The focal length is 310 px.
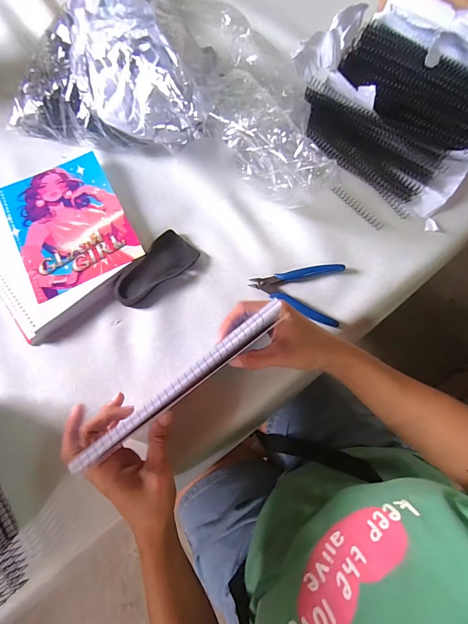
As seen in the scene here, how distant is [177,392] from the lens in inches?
9.43

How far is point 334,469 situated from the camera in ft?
1.386

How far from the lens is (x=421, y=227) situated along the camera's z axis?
0.437m

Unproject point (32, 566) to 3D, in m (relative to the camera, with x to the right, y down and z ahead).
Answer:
(-0.204, 0.258, 0.317)

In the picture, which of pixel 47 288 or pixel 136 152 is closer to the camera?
pixel 47 288

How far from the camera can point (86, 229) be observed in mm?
425

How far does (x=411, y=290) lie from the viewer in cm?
44.3

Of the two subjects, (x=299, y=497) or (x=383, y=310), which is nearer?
(x=299, y=497)

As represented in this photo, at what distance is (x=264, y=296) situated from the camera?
41.1 cm

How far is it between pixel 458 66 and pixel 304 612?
0.674 metres

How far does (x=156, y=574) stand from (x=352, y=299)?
0.360 metres

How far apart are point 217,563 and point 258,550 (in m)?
0.084

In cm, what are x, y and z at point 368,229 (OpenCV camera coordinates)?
(18.7, -11.5, 43.6)

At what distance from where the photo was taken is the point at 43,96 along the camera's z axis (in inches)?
17.71

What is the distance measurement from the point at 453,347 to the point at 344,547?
111.8 centimetres

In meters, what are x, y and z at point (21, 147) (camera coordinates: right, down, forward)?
(-0.342, -0.264, 0.503)

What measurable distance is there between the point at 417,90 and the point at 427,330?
0.904 meters

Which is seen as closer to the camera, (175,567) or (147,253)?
(175,567)

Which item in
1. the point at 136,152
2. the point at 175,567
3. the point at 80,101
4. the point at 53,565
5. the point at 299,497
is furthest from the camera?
the point at 136,152

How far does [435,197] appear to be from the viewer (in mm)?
442

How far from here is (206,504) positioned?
47.3 cm

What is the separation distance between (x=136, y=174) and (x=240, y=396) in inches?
14.36

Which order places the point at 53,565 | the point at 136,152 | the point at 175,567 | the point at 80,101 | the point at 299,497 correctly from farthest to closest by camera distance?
the point at 136,152 > the point at 80,101 > the point at 299,497 > the point at 53,565 > the point at 175,567
